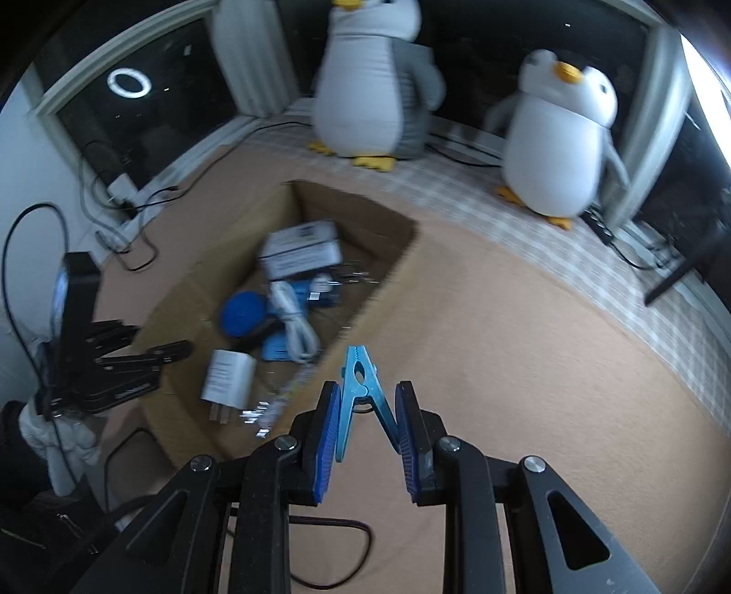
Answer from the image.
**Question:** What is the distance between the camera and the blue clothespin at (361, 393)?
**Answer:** 115mm

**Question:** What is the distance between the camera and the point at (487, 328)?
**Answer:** 235mm

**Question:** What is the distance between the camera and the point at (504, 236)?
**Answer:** 281mm

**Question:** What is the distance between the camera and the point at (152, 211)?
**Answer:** 395mm

